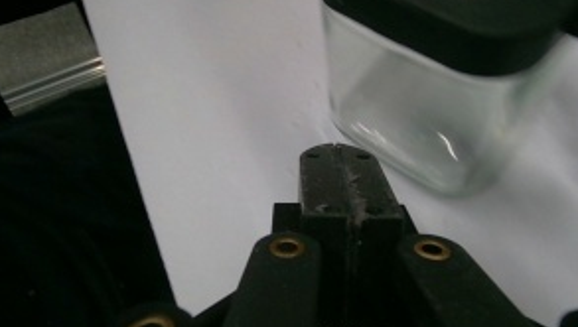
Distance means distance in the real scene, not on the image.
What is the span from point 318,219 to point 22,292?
0.774ft

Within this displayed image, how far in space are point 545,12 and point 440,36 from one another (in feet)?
0.078

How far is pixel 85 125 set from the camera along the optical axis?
32.0 cm

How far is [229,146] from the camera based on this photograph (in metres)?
0.190

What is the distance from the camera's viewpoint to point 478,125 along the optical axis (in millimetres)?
179

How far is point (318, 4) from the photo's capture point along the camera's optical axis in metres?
0.235

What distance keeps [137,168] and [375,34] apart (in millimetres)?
122

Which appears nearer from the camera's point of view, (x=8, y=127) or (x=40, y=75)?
(x=8, y=127)

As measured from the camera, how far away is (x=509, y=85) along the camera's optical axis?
0.188m

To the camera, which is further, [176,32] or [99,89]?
[99,89]

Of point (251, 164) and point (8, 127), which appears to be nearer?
point (251, 164)

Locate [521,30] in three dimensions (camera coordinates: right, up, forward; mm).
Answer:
(53, 30, 96)

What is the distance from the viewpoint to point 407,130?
0.182 metres

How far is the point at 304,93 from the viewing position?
20.1 cm

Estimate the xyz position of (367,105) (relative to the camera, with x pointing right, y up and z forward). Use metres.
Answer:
(0.036, 0.026, 0.192)

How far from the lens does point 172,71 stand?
0.726 feet

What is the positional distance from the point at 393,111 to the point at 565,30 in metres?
0.089
